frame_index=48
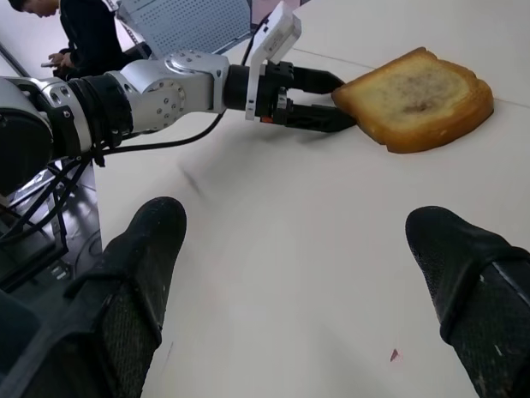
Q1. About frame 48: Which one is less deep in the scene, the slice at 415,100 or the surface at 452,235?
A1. surface at 452,235

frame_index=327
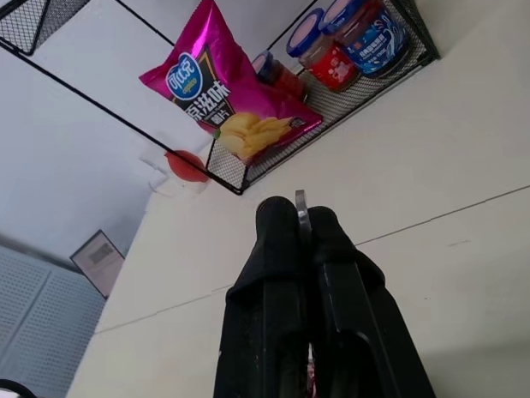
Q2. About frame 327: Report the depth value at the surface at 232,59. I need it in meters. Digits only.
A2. 0.370

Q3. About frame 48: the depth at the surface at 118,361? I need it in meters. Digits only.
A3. 0.063

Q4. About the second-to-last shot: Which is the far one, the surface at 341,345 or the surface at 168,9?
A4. surface at 168,9

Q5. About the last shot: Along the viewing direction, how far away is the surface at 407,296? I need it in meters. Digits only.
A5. 0.220

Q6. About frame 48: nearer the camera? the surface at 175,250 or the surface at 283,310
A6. surface at 175,250

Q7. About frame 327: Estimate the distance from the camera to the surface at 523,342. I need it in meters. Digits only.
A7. 0.163

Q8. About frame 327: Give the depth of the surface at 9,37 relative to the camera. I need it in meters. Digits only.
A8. 0.318

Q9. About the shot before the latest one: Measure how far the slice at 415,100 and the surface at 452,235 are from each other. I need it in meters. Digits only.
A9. 0.270

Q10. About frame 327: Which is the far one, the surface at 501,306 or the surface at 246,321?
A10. surface at 501,306

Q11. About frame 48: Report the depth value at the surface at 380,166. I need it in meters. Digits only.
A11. 0.296

